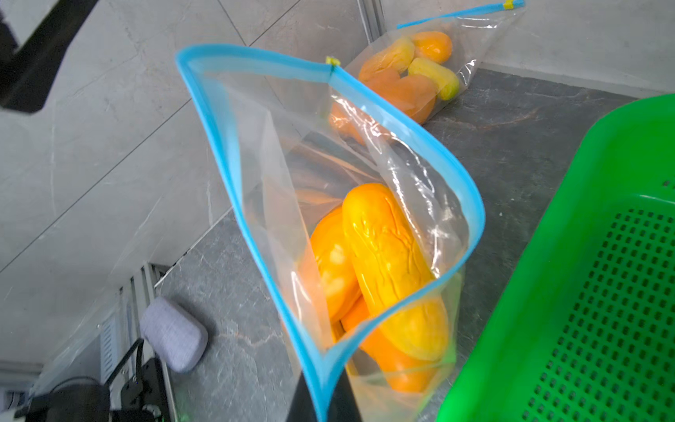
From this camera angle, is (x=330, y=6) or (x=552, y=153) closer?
(x=552, y=153)

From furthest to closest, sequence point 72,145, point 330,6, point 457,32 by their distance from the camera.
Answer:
point 330,6, point 457,32, point 72,145

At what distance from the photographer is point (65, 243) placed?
0.457 metres

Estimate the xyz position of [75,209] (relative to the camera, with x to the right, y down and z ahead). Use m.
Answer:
(-0.459, -0.003, 0.444)

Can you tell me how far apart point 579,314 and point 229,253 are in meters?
0.485

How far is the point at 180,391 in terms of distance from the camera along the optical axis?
0.378m

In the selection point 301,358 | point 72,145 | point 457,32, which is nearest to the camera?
point 301,358

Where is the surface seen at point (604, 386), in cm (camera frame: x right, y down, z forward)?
(22.2, 13.7, 22.8)

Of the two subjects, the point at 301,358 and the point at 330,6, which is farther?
the point at 330,6

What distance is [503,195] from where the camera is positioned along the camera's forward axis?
0.344 metres

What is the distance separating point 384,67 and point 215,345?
20.73 inches

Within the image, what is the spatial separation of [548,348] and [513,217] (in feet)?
0.445

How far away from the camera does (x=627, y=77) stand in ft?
1.158

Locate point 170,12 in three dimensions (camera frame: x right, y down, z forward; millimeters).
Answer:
(-263, -292, 402)

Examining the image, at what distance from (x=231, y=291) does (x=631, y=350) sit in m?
0.477

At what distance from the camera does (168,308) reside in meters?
0.428

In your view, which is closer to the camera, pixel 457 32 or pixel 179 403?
pixel 179 403

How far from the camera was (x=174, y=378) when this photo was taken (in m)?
0.392

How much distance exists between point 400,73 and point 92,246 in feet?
2.147

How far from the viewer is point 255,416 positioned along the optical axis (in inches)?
12.70

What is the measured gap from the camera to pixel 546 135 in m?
0.363

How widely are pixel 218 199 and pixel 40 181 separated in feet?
0.911

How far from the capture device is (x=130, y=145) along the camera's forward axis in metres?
0.449
